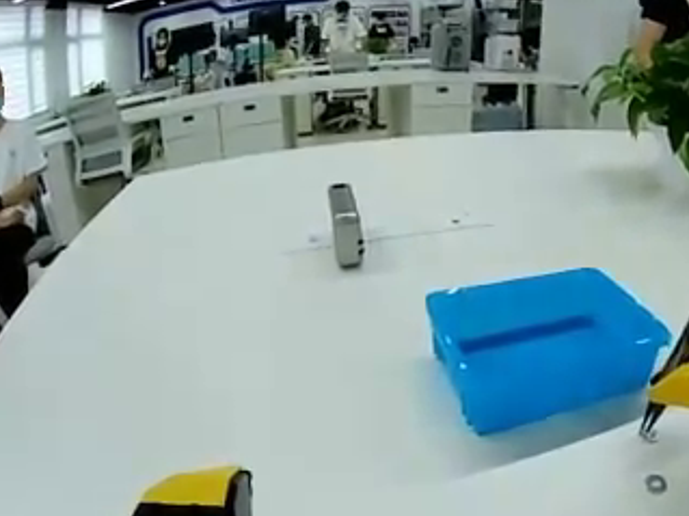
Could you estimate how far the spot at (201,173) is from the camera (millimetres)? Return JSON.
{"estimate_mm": 1004}
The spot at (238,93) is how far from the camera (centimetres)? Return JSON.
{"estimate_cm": 267.0}
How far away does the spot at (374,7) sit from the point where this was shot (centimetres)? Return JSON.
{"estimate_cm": 503.3}
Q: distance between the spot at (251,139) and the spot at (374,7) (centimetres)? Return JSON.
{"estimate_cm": 354.5}
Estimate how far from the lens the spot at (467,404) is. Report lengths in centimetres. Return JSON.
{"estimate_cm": 27.9}
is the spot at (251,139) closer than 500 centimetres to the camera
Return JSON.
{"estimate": true}
